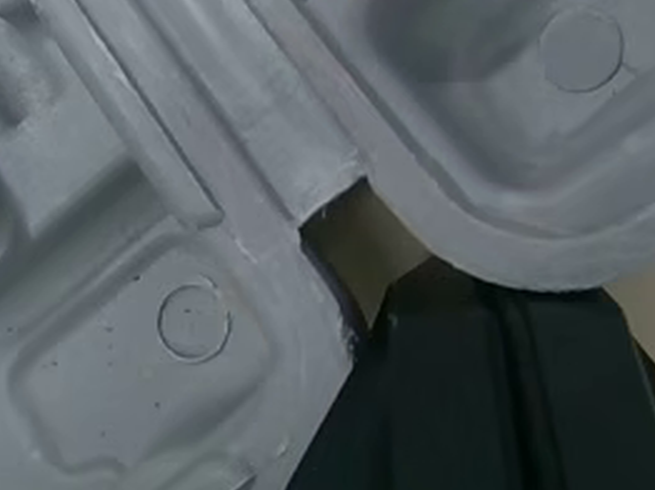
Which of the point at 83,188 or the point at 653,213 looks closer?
the point at 653,213

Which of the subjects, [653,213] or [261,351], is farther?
[261,351]

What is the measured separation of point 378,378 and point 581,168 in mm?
24

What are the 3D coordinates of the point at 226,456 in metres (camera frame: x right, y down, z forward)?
(-0.008, 0.018, 0.084)

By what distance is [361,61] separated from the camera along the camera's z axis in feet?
0.293

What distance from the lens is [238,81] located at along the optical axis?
0.089 meters

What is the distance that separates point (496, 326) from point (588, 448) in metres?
0.016

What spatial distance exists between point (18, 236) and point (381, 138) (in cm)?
3.9

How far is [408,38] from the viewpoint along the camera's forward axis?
9.0cm

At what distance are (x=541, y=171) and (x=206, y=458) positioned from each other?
0.124 ft

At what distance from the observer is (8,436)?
0.102 metres

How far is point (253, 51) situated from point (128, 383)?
0.035m

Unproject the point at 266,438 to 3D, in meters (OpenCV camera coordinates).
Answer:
(-0.005, 0.016, 0.083)

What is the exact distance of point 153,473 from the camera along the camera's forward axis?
0.089 m

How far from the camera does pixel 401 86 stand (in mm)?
89

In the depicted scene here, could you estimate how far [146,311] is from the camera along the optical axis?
99mm

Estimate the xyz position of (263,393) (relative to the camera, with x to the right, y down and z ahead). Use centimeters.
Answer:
(-0.5, 1.3, 8.5)

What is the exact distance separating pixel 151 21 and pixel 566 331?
4.7 cm

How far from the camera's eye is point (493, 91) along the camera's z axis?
0.091 m

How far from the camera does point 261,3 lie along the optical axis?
90 millimetres
